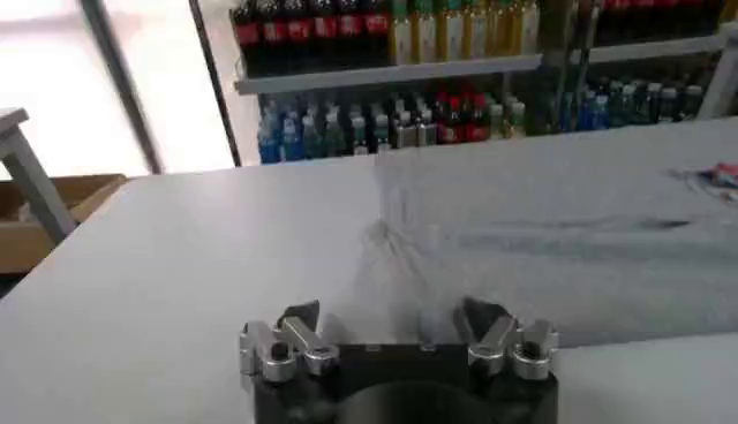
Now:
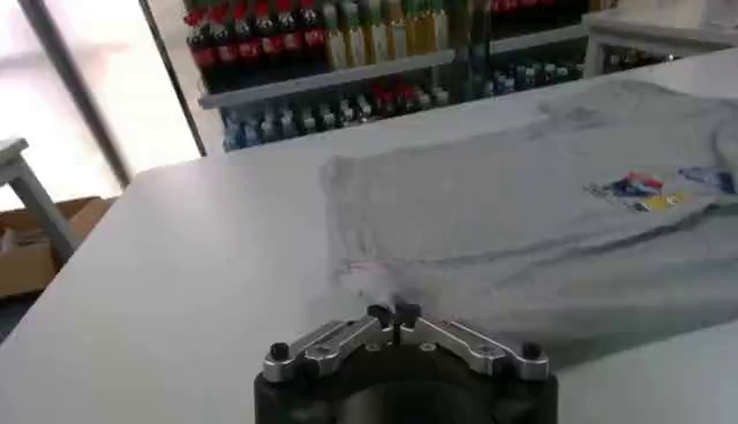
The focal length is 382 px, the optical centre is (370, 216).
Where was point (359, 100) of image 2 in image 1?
[417, 102]
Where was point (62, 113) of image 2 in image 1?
[95, 82]
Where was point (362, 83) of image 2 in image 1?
[425, 83]
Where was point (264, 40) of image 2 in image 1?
[318, 21]
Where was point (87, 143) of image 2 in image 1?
[116, 117]
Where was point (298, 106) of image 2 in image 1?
[346, 101]
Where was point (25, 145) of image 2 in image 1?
[25, 117]
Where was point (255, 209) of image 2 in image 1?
[283, 294]
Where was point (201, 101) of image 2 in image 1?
[237, 85]
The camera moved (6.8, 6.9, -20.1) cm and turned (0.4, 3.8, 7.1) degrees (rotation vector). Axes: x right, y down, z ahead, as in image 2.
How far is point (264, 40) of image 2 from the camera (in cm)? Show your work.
Match in image 1: (318, 21)
Lens distortion: small
Without the rotation = (318, 21) rotated by (-0.4, -3.8, -7.1) degrees = (268, 31)
Parallax in y = 31 - 40 = -9 px, too small to triangulate
Depth by eye ≈ 121.4 cm
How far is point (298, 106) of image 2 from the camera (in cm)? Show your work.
Match in image 1: (346, 101)
Lens distortion: small
Without the rotation = (346, 101) rotated by (-0.4, -3.8, -7.1) degrees = (307, 108)
Parallax in x = 307 - 298 = 9 px, too small to triangulate
Depth by eye ≈ 151.8 cm
